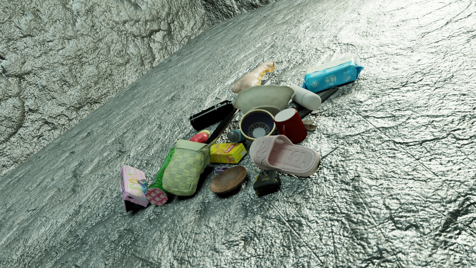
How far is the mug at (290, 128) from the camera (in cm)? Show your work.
Edges: (282, 110), (298, 143)
True size across the view ≈ 10.5 cm
Size in the image = √((298 - 282)² + (143 - 110)²) = 37 px
Focal length ≈ 340 px
Depth = focal length · true size / size in the image = 340 · 10.5 / 37 = 96.5 cm
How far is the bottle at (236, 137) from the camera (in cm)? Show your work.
Edges: (226, 136), (243, 136)
True size across the view ≈ 5.4 cm
Size in the image = 243 - 226 = 17 px
Depth = focal length · true size / size in the image = 340 · 5.4 / 17 = 108.0 cm
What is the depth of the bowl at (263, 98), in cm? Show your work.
Edges: (236, 96), (290, 100)
True size across the view ≈ 18.2 cm
Size in the image = √((290 - 236)² + (100 - 96)²) = 54 px
Depth = focal length · true size / size in the image = 340 · 18.2 / 54 = 114.6 cm
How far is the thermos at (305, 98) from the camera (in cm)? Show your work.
Edges: (289, 86), (321, 102)
True size across the view ≈ 11.7 cm
Size in the image = √((321 - 289)² + (102 - 86)²) = 36 px
Depth = focal length · true size / size in the image = 340 · 11.7 / 36 = 110.5 cm
